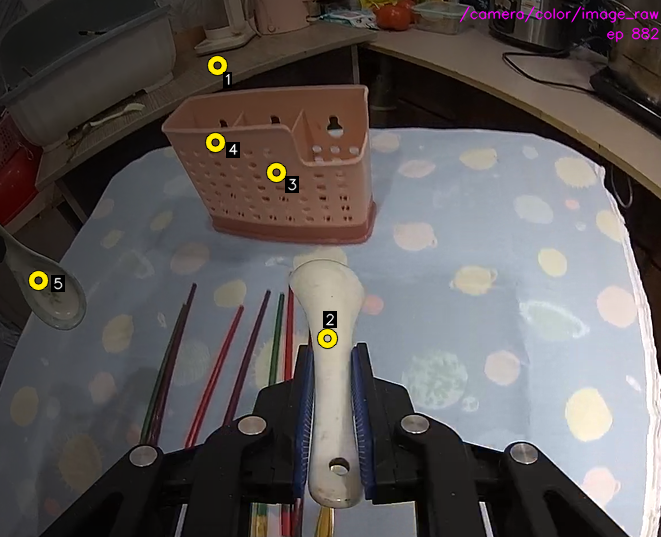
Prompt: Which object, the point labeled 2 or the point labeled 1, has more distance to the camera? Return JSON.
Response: {"answer": "point labeled 1"}

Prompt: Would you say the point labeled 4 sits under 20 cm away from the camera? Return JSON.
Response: {"answer": false}

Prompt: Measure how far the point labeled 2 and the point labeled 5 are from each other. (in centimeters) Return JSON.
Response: {"answer_cm": 19.5}

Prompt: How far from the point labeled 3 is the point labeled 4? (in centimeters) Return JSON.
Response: {"answer_cm": 6.0}

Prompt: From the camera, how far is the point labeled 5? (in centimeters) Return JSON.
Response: {"answer_cm": 17.3}

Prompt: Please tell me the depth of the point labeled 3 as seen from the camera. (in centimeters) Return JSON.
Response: {"answer_cm": 30.0}

